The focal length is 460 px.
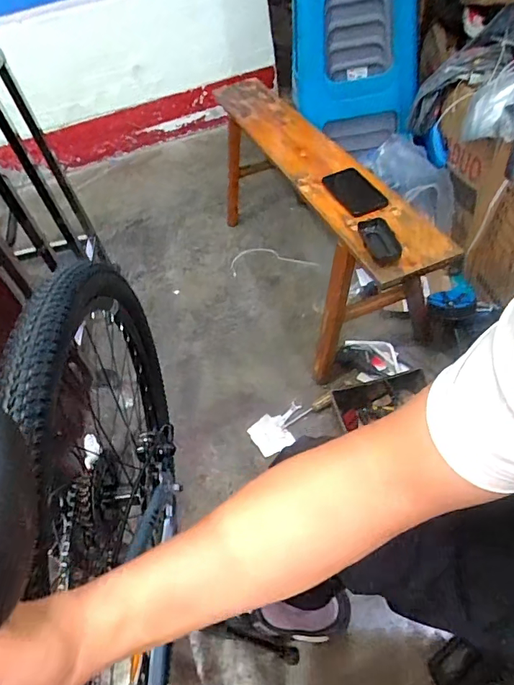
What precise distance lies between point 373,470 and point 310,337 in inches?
36.60

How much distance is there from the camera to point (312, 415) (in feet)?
3.522

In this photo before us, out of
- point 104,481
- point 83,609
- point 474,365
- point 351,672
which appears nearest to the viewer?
point 83,609

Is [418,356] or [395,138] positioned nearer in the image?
[418,356]

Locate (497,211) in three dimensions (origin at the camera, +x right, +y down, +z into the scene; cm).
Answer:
(55.5, -30.3, 104.9)

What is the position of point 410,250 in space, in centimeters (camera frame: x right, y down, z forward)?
(27.3, -16.3, 80.7)

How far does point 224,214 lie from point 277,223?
0.661 feet

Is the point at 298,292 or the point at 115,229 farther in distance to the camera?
the point at 115,229

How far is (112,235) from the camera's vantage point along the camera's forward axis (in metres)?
1.898

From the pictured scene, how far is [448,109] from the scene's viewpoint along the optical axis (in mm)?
1236

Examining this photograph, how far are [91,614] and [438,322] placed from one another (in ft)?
3.291

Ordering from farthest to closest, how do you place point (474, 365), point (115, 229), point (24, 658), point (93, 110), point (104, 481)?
point (93, 110) > point (115, 229) > point (104, 481) > point (474, 365) > point (24, 658)

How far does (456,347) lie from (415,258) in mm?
415

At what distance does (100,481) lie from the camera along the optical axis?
637 mm

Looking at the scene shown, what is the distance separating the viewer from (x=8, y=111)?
1.142m

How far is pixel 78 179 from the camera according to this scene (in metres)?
2.314

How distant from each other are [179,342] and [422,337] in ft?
2.139

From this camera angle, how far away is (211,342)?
1.281m

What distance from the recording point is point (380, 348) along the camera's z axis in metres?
1.171

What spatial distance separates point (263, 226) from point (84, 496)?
1.205 m

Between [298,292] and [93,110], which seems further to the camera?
[93,110]

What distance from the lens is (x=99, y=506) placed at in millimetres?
635

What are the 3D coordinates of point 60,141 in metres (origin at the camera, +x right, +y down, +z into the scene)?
(-0.939, -0.964, 2.179)
